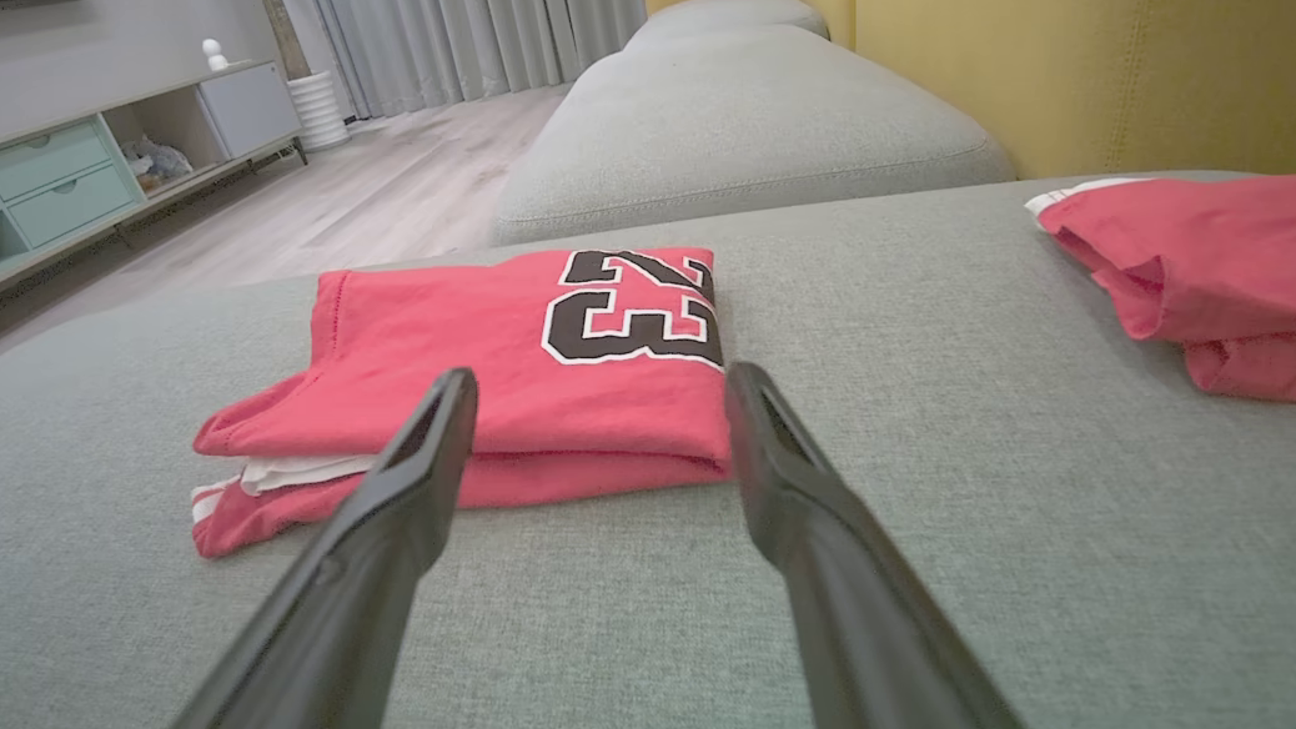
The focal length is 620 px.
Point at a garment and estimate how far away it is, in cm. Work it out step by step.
Pixel: (577, 327)
Edge pixels: (206, 424), (721, 347)
Size in pixels = √((721 − 206)² + (424 − 347)²) = 521 px
Actual size ≈ 21.4 cm
Distance = focal length × actual size ÷ size in pixels = 620 × 21.4 ÷ 521 = 25.5 cm
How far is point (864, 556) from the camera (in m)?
0.069
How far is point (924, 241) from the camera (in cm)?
34.0
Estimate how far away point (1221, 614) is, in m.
0.151
